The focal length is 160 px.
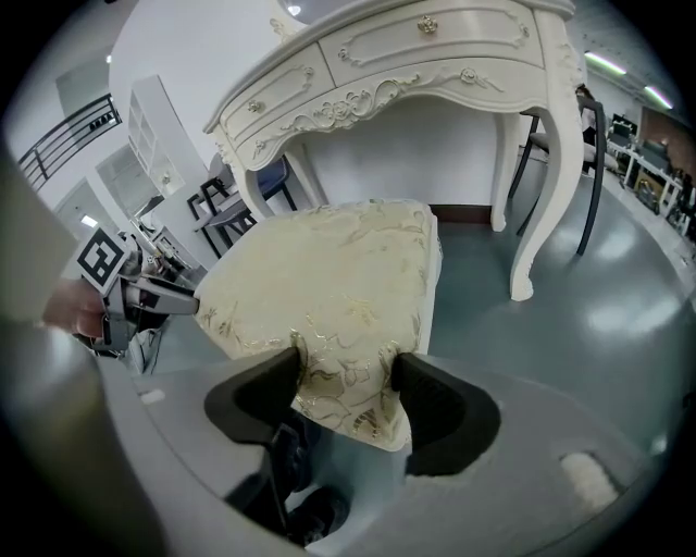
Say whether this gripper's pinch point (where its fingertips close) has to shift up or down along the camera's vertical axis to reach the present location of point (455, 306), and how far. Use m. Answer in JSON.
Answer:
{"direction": "down", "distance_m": 0.062}

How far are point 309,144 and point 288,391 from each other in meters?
0.96

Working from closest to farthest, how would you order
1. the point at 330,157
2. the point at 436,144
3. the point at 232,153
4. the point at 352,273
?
1. the point at 352,273
2. the point at 232,153
3. the point at 436,144
4. the point at 330,157

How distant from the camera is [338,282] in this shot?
0.11 metres

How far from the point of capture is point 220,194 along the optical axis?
2.762 ft

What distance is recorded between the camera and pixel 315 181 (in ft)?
2.72

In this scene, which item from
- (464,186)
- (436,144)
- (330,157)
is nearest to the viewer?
(436,144)

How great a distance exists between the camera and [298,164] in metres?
0.72

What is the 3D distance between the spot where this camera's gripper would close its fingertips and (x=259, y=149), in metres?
0.53

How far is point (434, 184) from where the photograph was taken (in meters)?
0.66

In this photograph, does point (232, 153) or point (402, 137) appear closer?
point (232, 153)

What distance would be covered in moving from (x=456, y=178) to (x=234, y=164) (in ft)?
2.91

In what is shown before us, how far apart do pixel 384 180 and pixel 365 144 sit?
191 millimetres

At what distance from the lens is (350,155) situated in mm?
690

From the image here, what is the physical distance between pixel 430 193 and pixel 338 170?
47.1 centimetres

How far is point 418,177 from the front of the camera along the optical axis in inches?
26.33

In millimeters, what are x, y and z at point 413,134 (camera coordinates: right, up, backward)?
(262, 564, -529)

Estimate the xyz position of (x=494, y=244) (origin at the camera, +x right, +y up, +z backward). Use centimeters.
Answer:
(64.8, 12.9, -59.4)

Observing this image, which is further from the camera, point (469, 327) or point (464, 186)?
point (464, 186)

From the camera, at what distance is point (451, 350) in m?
0.43

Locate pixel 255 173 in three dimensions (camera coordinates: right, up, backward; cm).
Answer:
(-34.4, 36.4, -50.2)

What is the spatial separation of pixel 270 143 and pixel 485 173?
2.661 ft

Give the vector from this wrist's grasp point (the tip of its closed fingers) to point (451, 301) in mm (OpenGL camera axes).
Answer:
(369, -49, -418)

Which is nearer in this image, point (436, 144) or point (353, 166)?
point (436, 144)

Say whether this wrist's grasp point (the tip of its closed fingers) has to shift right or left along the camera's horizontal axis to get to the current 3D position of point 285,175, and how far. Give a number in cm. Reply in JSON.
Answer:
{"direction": "left", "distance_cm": 31.4}

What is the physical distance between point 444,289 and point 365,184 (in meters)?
0.63

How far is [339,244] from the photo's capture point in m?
0.13
